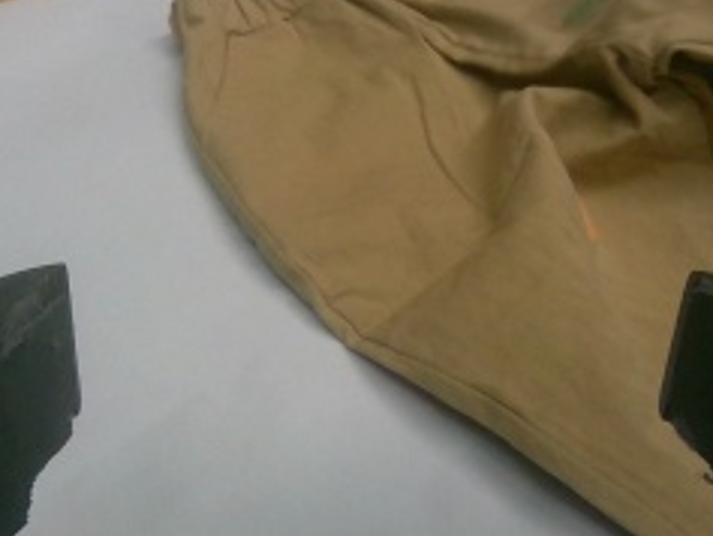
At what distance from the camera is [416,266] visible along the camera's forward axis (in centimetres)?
22.9

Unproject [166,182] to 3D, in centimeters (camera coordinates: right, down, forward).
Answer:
(-7.7, -3.5, 26.0)

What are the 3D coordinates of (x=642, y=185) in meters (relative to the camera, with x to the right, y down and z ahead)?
(0.112, -0.032, 0.265)

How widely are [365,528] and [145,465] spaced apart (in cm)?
6.1

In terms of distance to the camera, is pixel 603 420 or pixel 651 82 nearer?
pixel 603 420

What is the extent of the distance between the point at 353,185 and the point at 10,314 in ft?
0.634

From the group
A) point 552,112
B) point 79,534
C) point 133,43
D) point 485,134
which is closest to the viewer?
point 79,534

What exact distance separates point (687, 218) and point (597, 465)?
0.411 ft

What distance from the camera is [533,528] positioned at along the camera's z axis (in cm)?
16.6

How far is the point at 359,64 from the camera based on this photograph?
12.50 inches

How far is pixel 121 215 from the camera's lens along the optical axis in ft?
0.802

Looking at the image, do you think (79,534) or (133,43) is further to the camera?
(133,43)

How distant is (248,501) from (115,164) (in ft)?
0.534

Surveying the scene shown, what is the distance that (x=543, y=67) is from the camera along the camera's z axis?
29.1cm

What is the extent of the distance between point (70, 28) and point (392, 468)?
0.314m

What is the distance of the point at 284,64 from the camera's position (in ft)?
1.047

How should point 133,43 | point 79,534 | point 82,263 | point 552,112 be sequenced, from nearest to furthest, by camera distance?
point 79,534 < point 82,263 < point 552,112 < point 133,43

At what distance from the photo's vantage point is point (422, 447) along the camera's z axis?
0.181 m

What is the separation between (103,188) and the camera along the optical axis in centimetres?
25.6

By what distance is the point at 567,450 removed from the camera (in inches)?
6.66

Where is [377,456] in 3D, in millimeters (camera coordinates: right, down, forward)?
(5, 51, 178)

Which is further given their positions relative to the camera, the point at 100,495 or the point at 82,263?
the point at 82,263
